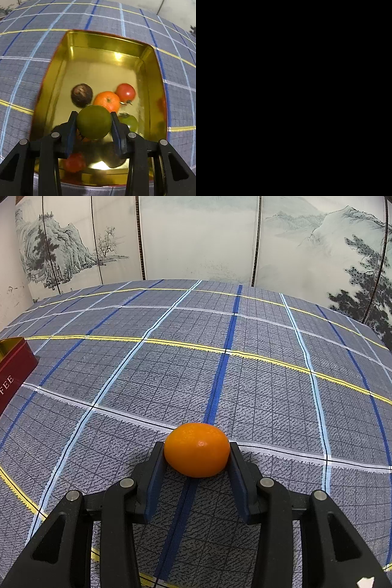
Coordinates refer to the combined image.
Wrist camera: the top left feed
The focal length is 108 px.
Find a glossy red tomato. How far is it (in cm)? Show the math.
Location: (125, 92)
Endpoints: (120, 84), (131, 101)
Apparent size = √((131 - 120)² + (101 - 84)²) = 20 px
Real size ≈ 3.2 cm
Depth = focal length × real size / apparent size = 108 × 3.2 / 20 = 17.3 cm
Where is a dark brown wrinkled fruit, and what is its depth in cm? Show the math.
Location: (81, 95)
Endpoints: (71, 99), (92, 92)
Apparent size = √((92 - 71)² + (99 - 92)²) = 22 px
Real size ≈ 3.4 cm
Depth = focal length × real size / apparent size = 108 × 3.4 / 22 = 16.7 cm
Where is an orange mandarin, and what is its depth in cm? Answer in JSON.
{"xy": [107, 101], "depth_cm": 14.5}
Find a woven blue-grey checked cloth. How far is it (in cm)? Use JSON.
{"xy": [4, 76], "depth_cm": 18.2}
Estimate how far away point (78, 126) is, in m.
0.100
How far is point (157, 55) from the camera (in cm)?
24.5
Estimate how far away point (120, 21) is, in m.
0.301
